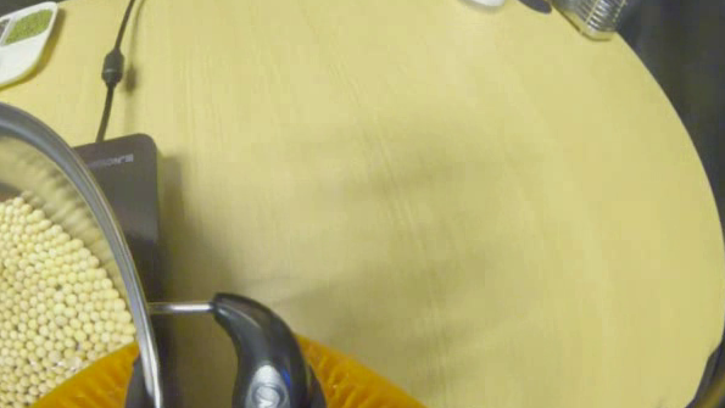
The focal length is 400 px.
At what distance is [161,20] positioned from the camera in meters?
0.323

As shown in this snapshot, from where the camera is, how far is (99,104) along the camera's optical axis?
263 mm

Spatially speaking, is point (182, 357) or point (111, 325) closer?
point (111, 325)

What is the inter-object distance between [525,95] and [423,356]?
0.891 feet

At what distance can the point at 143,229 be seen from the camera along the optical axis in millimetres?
179

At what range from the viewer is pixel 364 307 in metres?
0.243

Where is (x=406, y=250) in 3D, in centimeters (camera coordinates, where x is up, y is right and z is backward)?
(-3.5, 3.1, -26.4)

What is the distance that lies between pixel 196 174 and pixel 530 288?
10.40 inches

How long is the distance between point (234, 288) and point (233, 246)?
3.2 cm

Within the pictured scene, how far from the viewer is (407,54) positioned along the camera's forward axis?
1.126 ft

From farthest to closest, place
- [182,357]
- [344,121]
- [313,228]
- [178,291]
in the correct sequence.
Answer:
[344,121] → [313,228] → [178,291] → [182,357]

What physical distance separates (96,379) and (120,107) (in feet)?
0.886

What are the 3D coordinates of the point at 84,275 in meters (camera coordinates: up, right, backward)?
(-0.043, -0.130, -0.151)

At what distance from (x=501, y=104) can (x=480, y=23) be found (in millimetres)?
129

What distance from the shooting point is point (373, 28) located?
35.3 cm

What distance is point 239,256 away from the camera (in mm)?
242

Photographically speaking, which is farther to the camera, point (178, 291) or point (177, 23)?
point (177, 23)

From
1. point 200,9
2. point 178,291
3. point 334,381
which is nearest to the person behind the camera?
point 334,381

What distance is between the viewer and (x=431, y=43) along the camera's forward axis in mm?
356

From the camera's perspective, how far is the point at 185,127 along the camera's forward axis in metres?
0.274

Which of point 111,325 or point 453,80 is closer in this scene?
point 111,325

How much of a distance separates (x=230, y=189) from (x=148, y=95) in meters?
0.128

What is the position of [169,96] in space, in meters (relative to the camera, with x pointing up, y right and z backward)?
(0.102, -0.155, -0.283)
